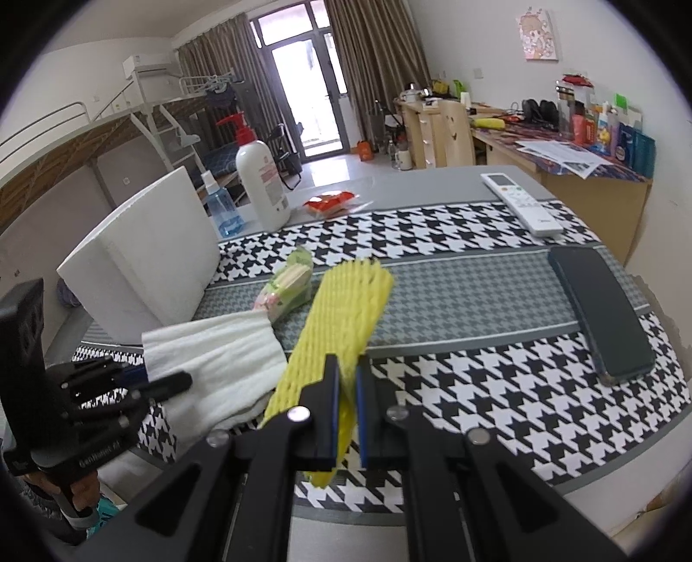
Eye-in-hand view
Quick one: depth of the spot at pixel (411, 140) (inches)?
89.0 in.
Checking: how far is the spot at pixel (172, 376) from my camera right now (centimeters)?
15.6 cm.
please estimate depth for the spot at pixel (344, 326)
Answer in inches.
5.2 in.
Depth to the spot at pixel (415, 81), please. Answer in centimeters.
257.5 cm.
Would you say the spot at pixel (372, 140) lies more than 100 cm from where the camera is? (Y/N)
Y.
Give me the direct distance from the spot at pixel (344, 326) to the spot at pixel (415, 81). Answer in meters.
3.858 m.
